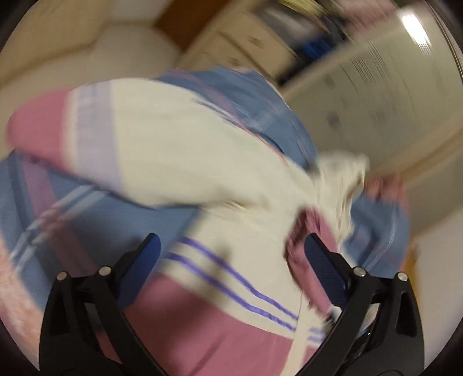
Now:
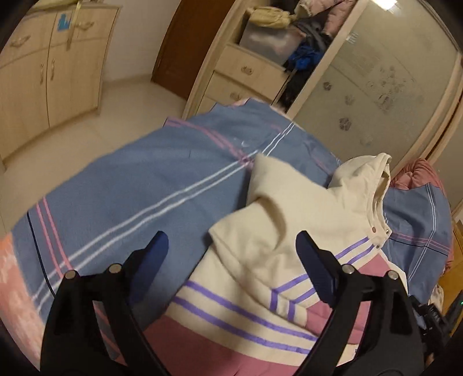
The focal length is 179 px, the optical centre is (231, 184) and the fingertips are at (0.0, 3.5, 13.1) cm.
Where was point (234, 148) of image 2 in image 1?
[230, 111]
